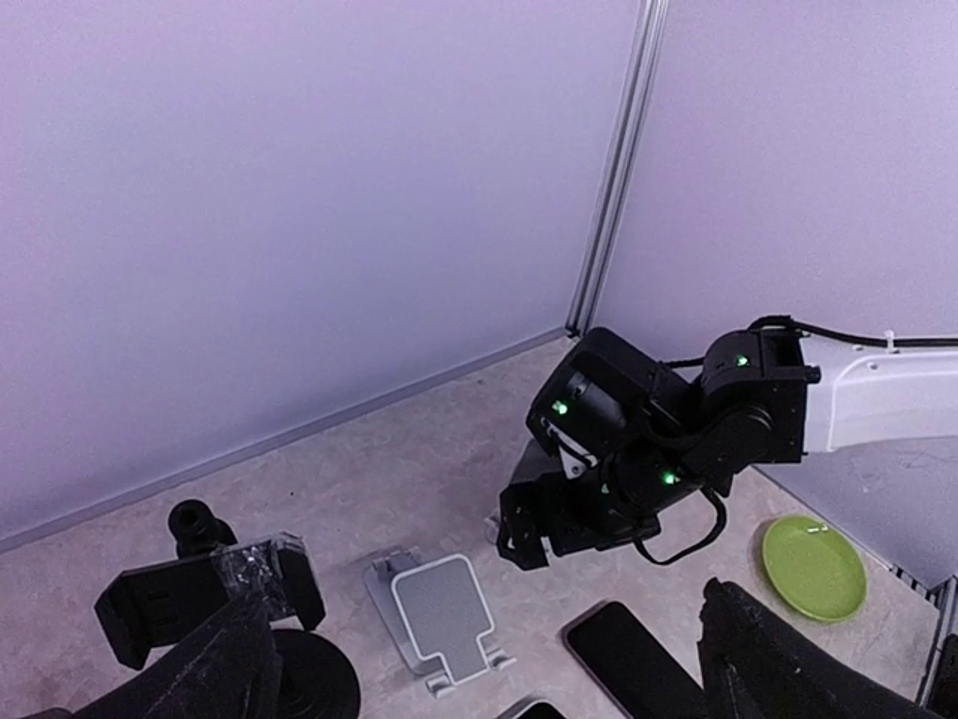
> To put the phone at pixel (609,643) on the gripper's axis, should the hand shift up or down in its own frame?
down
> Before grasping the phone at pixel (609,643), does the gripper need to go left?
no
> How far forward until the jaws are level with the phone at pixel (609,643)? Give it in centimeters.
19.6
